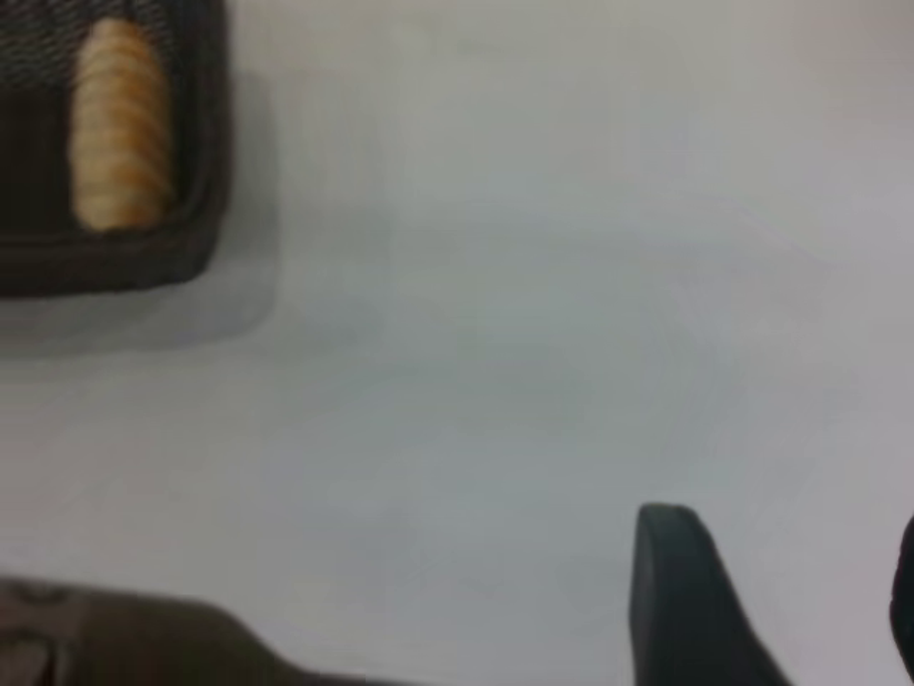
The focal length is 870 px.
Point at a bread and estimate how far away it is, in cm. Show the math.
Position in the image: (122, 132)
Edges: (71, 126), (172, 123)
Size in pixels = sqrt((172 - 71)^2 + (126 - 123)^2) = 101 px
Actual size: about 5.5 cm
Depth = focal length * actual size / size in pixels = 870 * 5.5 / 101 = 47.4 cm
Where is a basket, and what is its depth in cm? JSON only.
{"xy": [49, 257], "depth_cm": 39.9}
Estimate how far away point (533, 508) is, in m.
0.432
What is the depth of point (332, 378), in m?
0.464
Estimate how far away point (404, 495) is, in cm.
43.5
